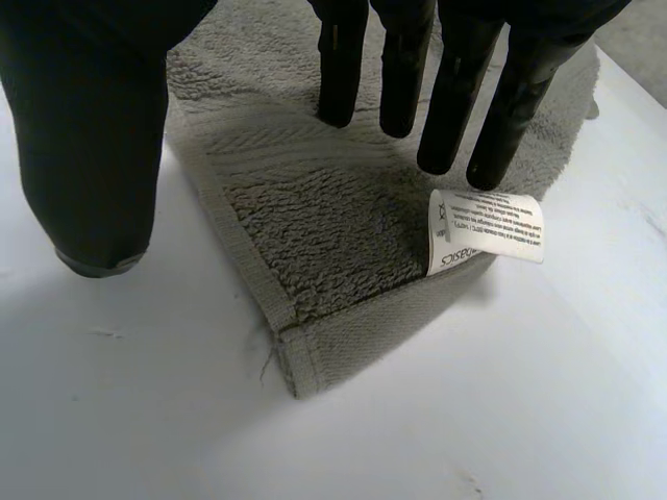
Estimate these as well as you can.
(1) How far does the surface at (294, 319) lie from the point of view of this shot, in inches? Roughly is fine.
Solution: 5 inches.
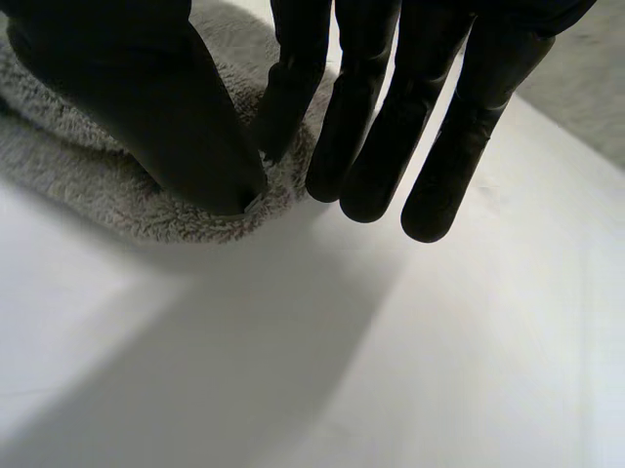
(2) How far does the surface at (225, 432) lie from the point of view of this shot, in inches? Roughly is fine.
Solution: 6 inches.
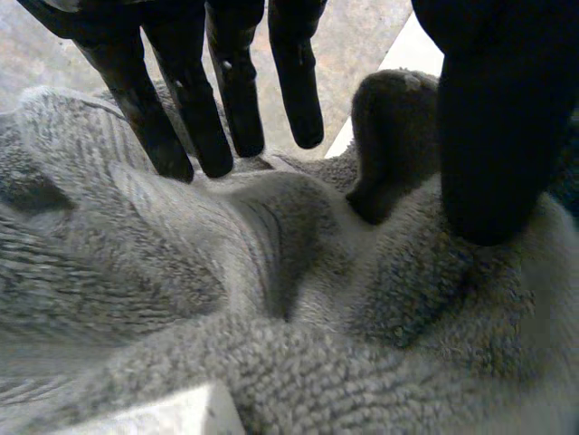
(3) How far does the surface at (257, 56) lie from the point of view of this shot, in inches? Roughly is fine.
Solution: 18 inches.
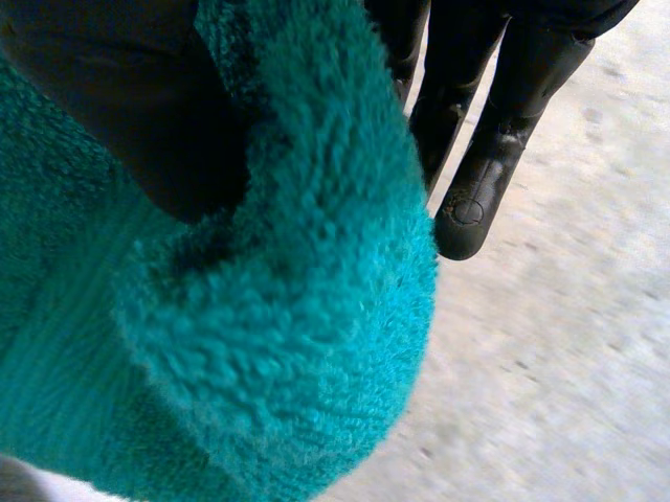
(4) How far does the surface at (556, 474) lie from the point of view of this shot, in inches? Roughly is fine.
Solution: 18 inches.
